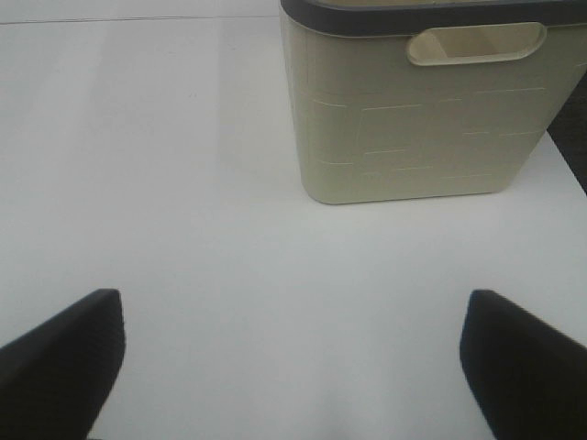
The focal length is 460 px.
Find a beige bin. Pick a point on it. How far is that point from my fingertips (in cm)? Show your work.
Where the fingertips would meet: pixel (294, 323), depth ~ 12.0 cm
Beige bin: pixel (413, 110), depth ~ 35.2 cm
Forward = object depth - fingertip depth = 35.2 - 12.0 = 23.2 cm
Right of the fingertips ~ 9.1 cm
Down from the fingertips ~ -10.3 cm
Straight-line distance = sqrt(forward**2 + right**2 + down**2) = sqrt(23.2**2 + 9.1**2 + (-10.3)**2) = 27.0 cm
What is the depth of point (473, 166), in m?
0.421
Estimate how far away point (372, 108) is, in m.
0.346
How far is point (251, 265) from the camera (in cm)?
40.8
